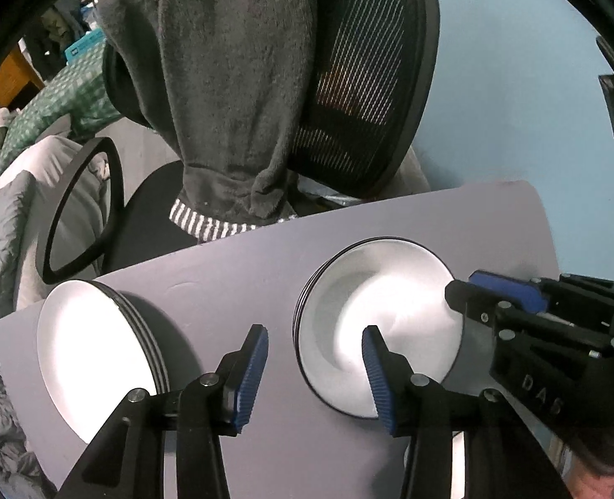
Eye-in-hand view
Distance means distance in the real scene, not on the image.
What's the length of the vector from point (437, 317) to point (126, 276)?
Approximately 27.1 cm.
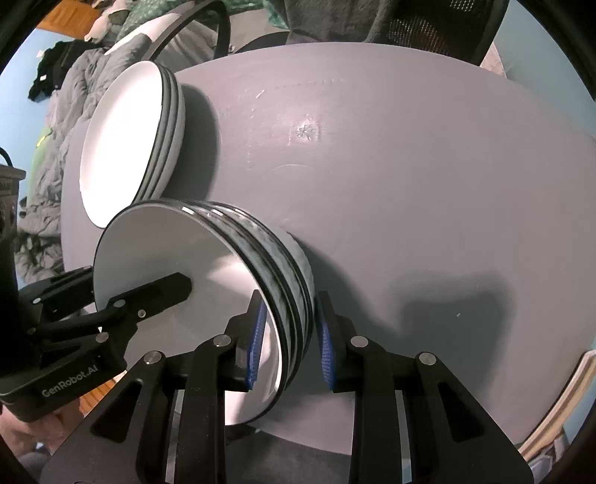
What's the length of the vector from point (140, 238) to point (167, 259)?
Approximately 2.7 cm.
